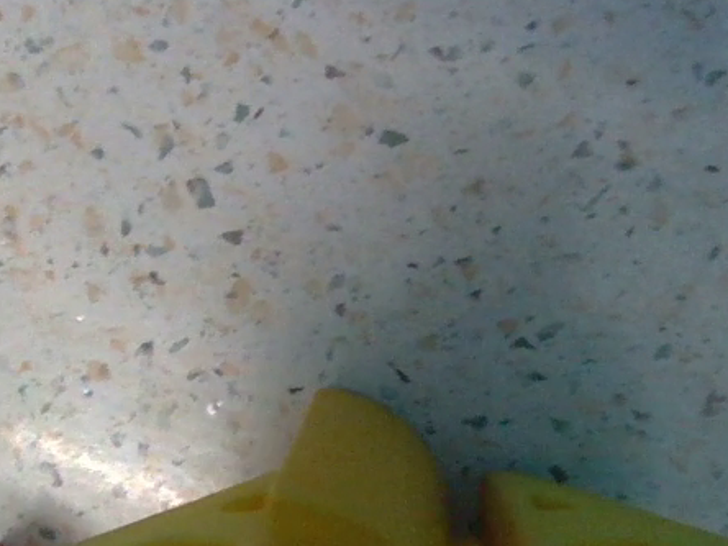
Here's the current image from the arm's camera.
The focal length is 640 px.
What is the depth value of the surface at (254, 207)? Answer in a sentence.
The z-distance from the camera to the surface at (254, 207) is 91mm.
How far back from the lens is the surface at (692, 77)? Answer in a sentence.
Looking through the camera, the surface at (692, 77) is about 79mm away.
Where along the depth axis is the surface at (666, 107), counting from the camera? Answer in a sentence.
The surface at (666, 107) appears at a camera distance of 80mm.
